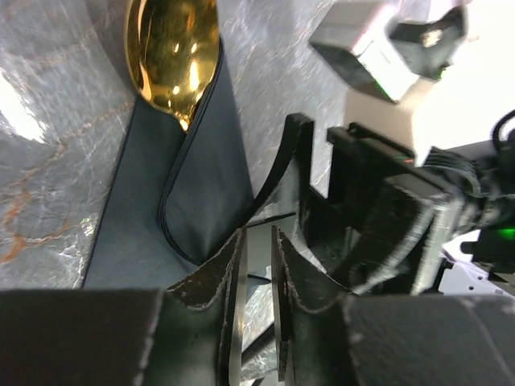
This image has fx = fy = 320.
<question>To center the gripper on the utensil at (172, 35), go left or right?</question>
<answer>left</answer>
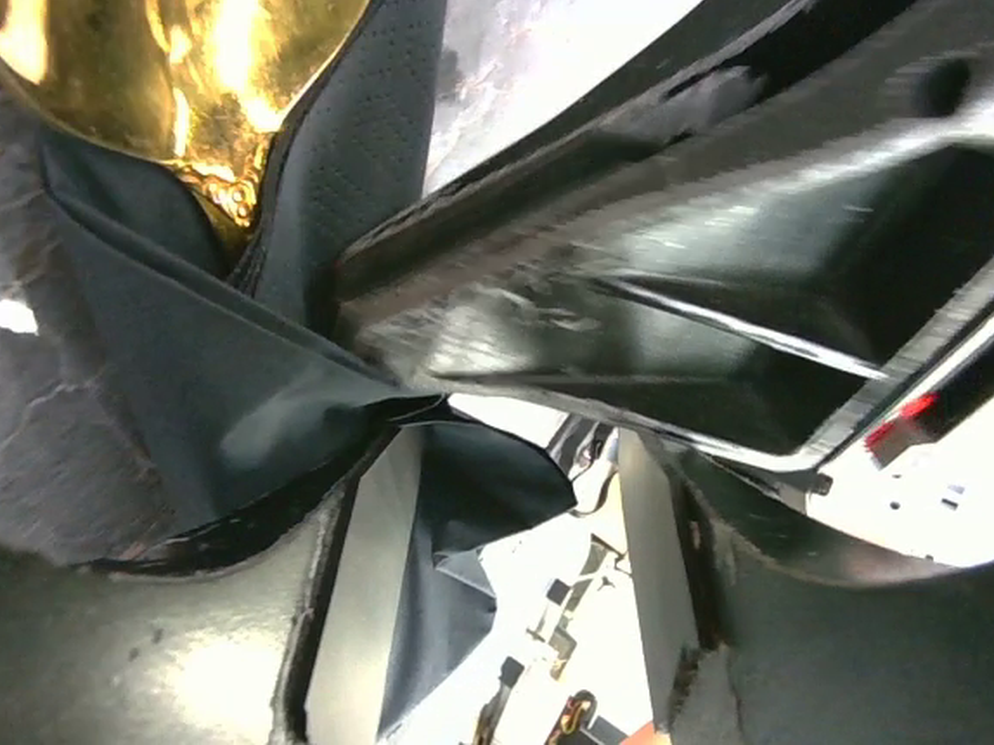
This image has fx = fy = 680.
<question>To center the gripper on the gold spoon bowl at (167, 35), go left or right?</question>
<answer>left</answer>
